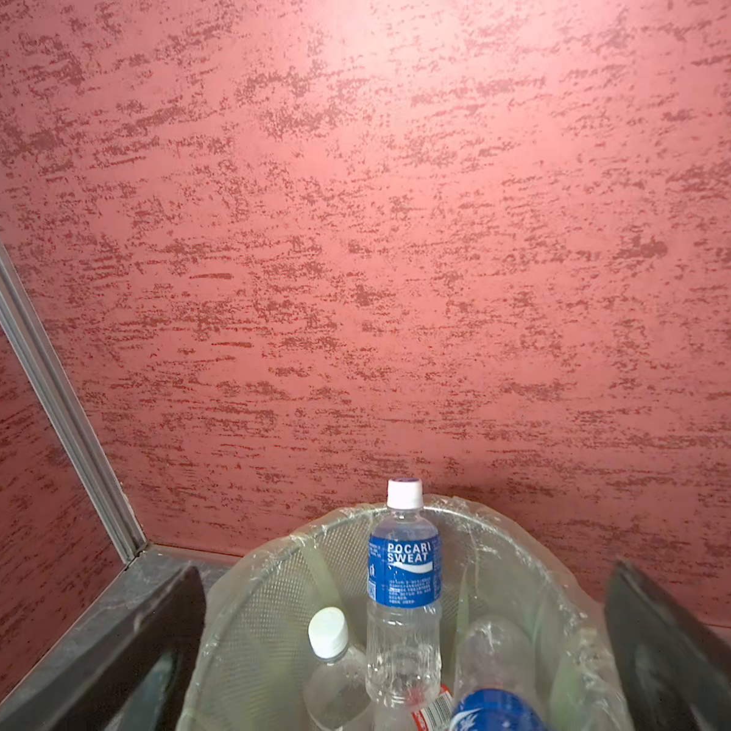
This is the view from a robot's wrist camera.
left/right distance from the fingertips to the bottle at (403, 683)
Answer in m.
0.006 meters right.
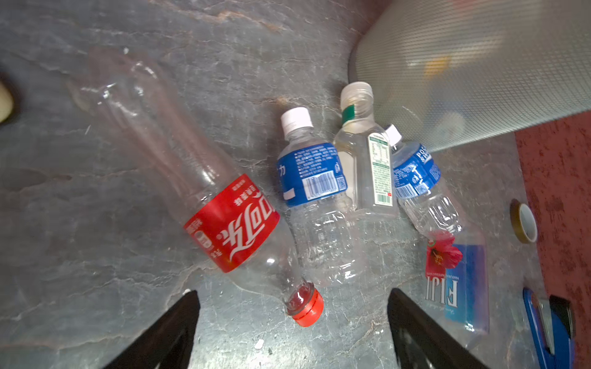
left/right distance from the fingertips to the white label at (376, 140)
A. 0.096 meters left
B. 0.096 meters right
B
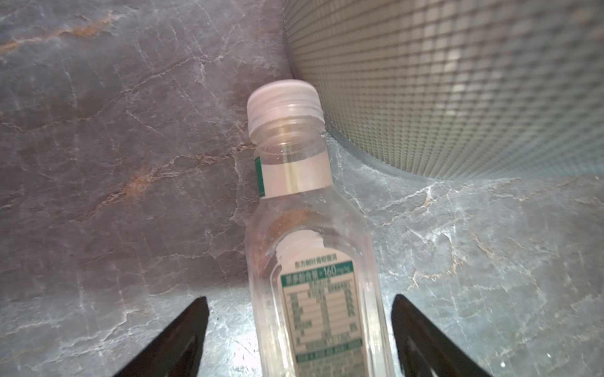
left/right distance from the fingertips to the white-capped bottle
Answer in m.
0.005 meters right.
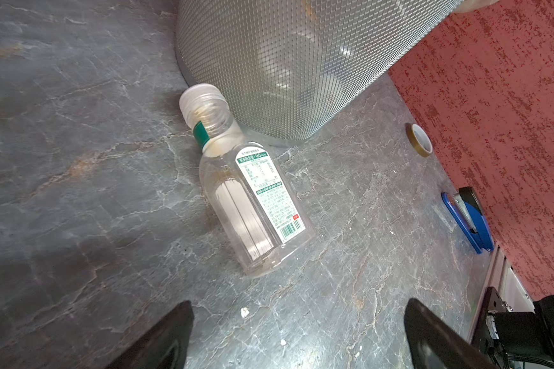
left/right distance from the fingertips to the white label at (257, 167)
A. 0.031 meters left
B. 0.031 meters right
A
